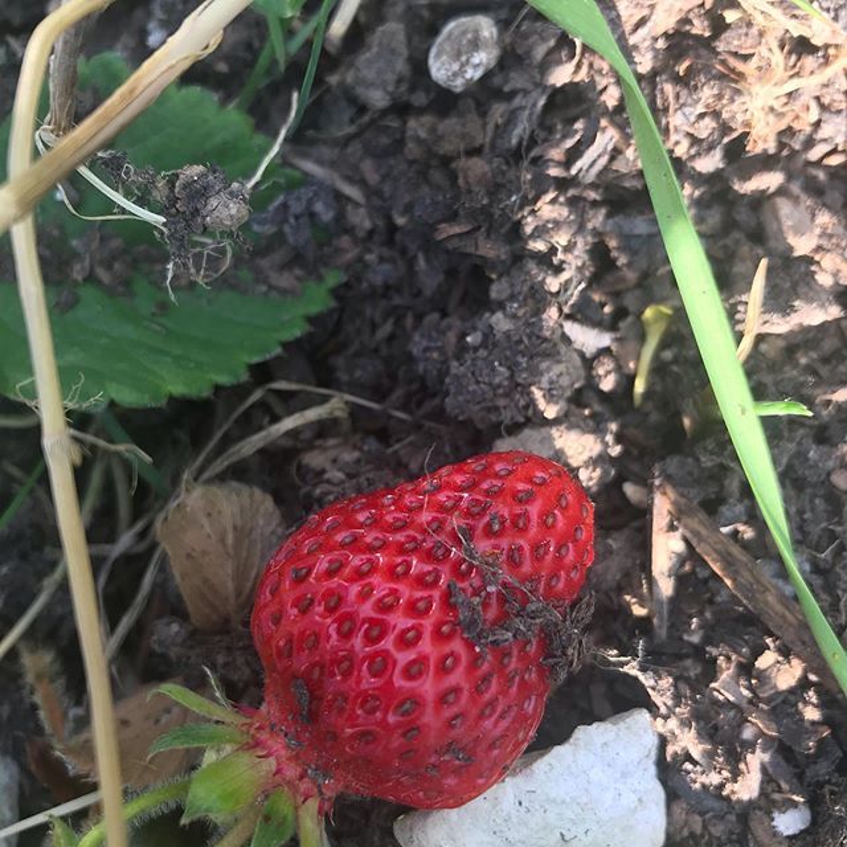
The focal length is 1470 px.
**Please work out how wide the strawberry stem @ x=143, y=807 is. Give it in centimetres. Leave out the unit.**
0.2

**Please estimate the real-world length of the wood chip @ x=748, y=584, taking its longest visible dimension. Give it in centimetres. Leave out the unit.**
2.9

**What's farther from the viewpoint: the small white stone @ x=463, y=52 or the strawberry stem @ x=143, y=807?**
small white stone

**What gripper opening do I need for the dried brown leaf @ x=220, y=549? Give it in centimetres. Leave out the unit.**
1.2

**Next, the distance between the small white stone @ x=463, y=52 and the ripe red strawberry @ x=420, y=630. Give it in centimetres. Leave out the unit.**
6.4

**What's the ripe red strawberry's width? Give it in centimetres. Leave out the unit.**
2.9

